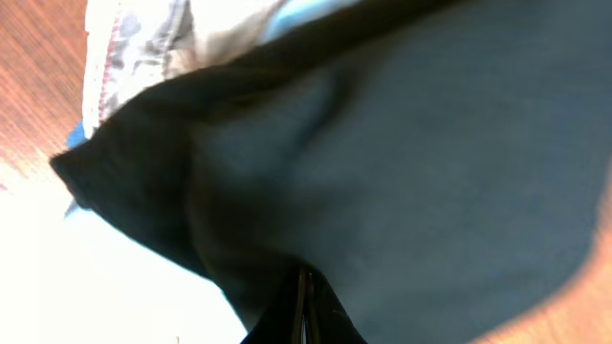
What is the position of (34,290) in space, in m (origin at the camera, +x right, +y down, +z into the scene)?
(-0.209, 0.090, 0.235)

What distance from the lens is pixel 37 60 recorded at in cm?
20.4

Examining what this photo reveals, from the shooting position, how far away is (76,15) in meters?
0.203

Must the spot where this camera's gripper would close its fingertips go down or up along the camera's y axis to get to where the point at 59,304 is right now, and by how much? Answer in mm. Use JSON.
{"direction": "down", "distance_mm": 70}

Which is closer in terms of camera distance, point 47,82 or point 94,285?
point 47,82

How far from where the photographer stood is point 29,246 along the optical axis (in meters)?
0.227

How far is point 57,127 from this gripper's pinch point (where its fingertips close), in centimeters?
22.2

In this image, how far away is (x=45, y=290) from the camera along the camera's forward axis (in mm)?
237

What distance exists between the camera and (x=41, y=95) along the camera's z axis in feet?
0.685

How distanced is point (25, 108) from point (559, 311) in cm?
68.6

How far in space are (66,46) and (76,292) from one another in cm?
18.6

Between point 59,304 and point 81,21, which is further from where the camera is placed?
point 59,304

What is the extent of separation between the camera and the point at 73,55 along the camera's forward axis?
208 mm

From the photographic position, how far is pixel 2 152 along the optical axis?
0.210 meters

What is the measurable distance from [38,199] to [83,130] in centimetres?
6.1

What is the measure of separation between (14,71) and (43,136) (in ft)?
0.143

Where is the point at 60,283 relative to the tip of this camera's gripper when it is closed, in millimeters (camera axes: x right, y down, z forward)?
(-192, 53, 144)

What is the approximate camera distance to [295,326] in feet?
0.225

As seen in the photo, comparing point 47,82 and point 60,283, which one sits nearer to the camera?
point 47,82

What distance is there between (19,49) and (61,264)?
155 millimetres

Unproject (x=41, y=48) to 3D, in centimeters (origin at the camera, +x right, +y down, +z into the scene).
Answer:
(-17.5, -8.2, 20.3)

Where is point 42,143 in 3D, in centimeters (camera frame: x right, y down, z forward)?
(-18.6, -2.0, 21.5)

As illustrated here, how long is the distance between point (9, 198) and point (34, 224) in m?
0.024

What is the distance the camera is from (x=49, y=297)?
0.785 feet
